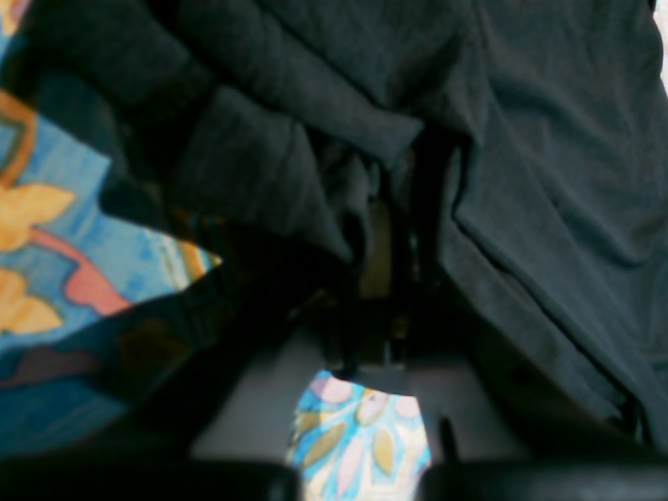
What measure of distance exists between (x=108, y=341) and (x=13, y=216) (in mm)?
31

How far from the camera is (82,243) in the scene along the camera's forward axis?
3.32 inches

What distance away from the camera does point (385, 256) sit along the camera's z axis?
9.7 centimetres

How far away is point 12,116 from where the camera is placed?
77mm

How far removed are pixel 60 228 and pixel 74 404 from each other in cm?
3.7

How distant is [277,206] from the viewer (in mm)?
96

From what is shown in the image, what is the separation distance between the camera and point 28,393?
0.08 meters

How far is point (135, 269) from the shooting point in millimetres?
89

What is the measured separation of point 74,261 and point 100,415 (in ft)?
0.11

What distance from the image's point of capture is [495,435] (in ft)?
0.19

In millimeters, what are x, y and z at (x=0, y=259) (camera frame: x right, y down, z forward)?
(-63, 2, 77)

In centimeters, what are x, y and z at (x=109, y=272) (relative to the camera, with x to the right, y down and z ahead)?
(-4.9, 0.5, 8.7)

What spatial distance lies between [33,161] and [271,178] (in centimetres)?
4.7

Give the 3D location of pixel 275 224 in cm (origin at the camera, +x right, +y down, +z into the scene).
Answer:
(-1.4, -0.6, 9.6)

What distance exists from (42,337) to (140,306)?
0.059 ft

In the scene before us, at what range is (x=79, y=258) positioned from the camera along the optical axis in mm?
84

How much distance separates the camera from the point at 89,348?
8.5 centimetres
